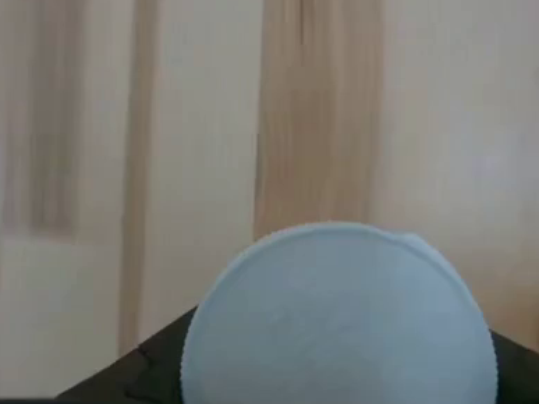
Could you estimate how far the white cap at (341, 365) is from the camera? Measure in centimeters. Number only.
6.3
